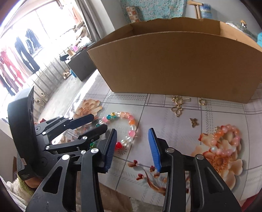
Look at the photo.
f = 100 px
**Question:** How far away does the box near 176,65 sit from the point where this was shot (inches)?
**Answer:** 4.7 in

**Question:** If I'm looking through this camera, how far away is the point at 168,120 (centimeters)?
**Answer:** 14.4 cm

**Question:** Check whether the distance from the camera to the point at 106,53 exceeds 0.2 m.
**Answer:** no

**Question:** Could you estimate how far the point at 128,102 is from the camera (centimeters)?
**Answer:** 19.1 cm

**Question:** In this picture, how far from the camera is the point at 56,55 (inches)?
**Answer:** 58.5 in

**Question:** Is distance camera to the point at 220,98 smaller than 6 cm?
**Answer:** no

